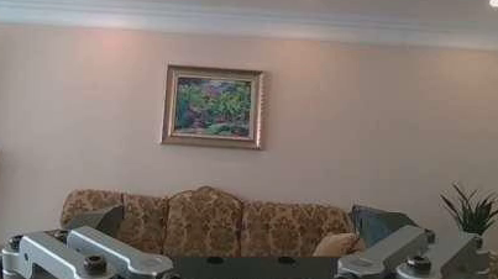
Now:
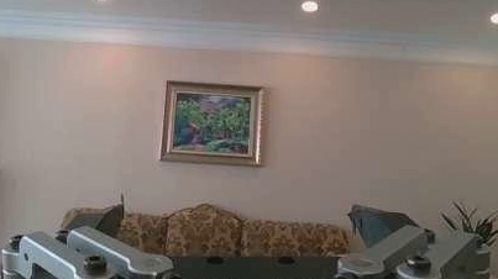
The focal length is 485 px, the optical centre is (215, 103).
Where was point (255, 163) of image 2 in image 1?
[255, 146]
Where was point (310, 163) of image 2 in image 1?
[311, 146]
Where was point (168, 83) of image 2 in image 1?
[169, 67]
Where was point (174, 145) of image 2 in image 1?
[175, 128]
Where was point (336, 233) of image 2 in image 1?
[337, 214]
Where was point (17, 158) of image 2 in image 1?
[19, 141]
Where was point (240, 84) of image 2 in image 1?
[240, 68]
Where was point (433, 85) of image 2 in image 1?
[432, 70]
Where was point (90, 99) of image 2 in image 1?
[92, 83]
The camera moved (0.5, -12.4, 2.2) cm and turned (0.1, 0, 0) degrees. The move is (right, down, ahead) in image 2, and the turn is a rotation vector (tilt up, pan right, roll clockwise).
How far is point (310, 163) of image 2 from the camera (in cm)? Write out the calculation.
Same point in image 1: (311, 146)
Lens distortion: small
Without the rotation = (311, 146) rotated by (-0.1, 0, 0) degrees = (311, 147)
Parallax in y = 147 - 163 = -16 px
Pixels from centre = 147 - 103 = 44 px
Depth = (focal length * move down - pixels from centre * move ahead) / parallax = (485 * (-12.4) - 44 * 2.2) / (-16) = (-6014 - 96.8) / (-16) = -6110.8 / (-16) = 381.9 cm
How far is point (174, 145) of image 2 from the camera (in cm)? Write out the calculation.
Same point in image 1: (175, 128)
Lens distortion: small
Without the rotation = (175, 128) rotated by (-0.1, 0, 0) degrees = (175, 129)
Parallax in y = 129 - 145 = -16 px
Pixels from centre = 129 - 103 = 26 px
Depth = (focal length * move down - pixels from centre * move ahead) / parallax = (485 * (-12.4) - 26 * 2.2) / (-16) = (-6014 - 57.2) / (-16) = -6071.2 / (-16) = 379.4 cm
